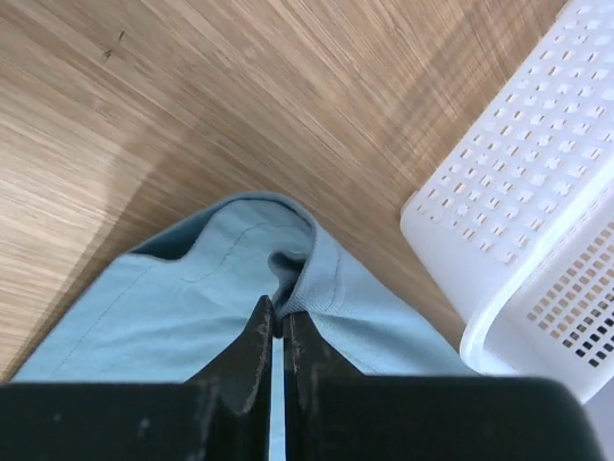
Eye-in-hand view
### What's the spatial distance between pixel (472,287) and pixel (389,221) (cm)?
9 centimetres.

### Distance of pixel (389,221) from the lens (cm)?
30 centimetres.

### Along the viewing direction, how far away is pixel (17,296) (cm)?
19 centimetres.

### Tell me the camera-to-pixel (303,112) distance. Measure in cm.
22 centimetres.

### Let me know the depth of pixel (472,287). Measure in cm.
23 centimetres.

